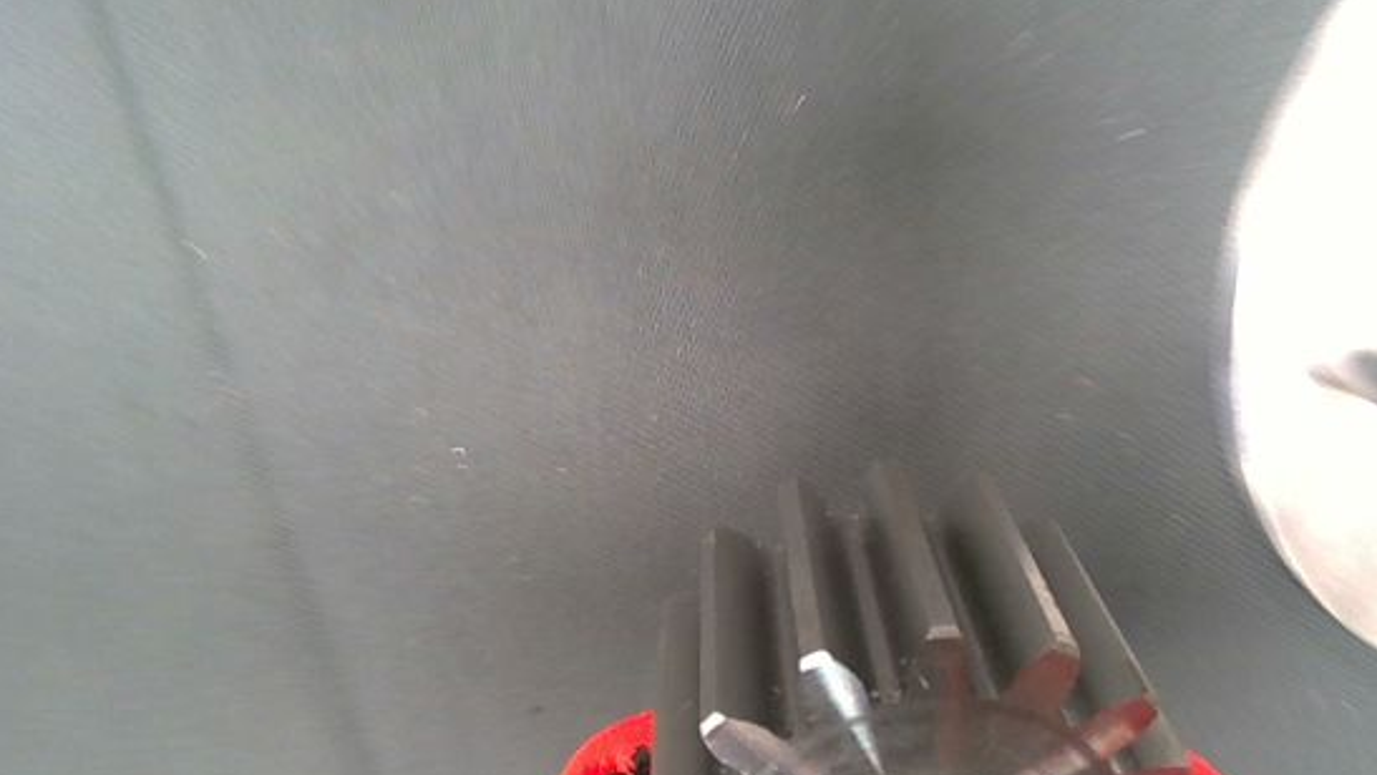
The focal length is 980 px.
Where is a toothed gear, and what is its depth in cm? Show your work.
Location: (915, 753)
Edges: (660, 729), (1183, 755)
Size in pixels = √((1183 - 660)² + (755 - 729)²) = 524 px
Real size ≈ 4.0 cm
Depth = focal length · real size / size in pixels = 980 · 4.0 / 524 = 7.5 cm
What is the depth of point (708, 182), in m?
0.126
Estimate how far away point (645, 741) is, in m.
0.083
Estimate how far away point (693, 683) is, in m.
0.078
